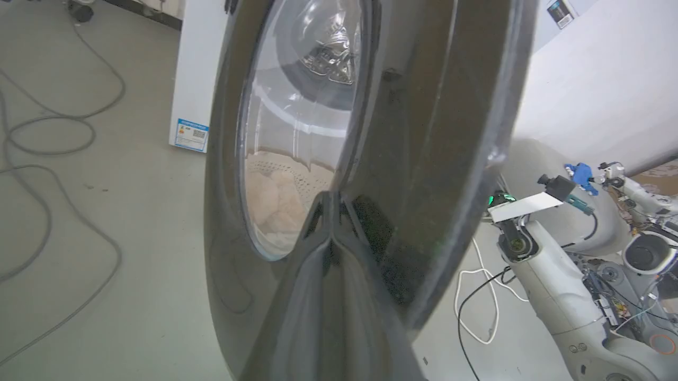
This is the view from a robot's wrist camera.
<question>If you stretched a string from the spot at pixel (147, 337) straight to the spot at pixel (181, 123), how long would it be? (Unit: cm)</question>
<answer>45.4</answer>
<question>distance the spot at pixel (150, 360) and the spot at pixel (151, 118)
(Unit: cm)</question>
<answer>56.8</answer>
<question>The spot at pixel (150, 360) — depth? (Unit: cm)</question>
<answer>47.0</answer>
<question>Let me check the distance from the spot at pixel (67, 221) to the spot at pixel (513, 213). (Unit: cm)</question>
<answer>81.5</answer>
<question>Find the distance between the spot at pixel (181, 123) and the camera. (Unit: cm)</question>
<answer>60.1</answer>
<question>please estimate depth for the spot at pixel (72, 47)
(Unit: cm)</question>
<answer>64.3</answer>
